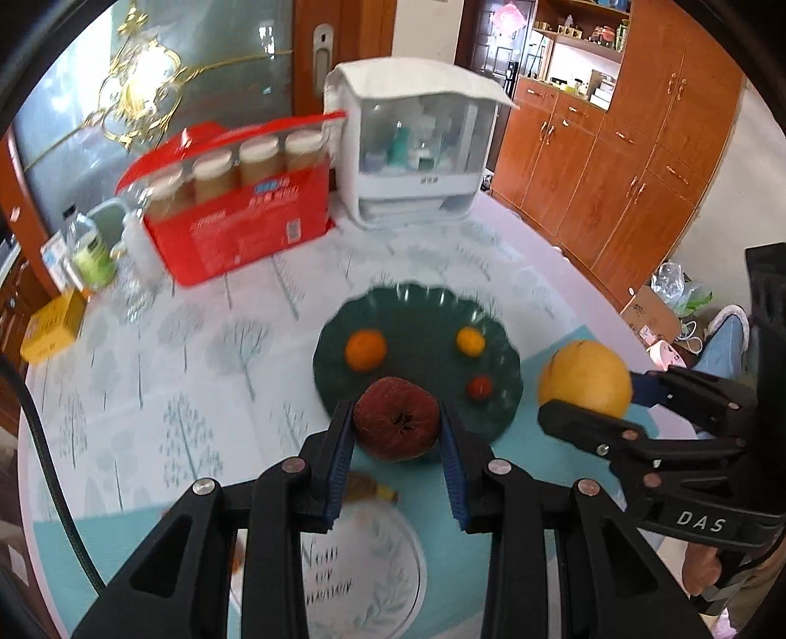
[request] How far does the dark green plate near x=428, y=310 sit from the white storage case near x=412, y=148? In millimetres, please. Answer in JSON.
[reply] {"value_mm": 273}
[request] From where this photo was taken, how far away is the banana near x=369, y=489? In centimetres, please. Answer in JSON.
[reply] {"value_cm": 25.5}
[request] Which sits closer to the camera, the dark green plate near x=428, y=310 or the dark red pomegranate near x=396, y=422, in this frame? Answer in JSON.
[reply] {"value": "dark red pomegranate"}
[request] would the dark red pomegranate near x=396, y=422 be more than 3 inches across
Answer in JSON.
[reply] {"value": false}
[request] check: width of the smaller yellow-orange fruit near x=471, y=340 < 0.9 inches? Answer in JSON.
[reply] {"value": false}
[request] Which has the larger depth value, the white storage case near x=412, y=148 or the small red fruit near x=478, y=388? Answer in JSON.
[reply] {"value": "white storage case"}
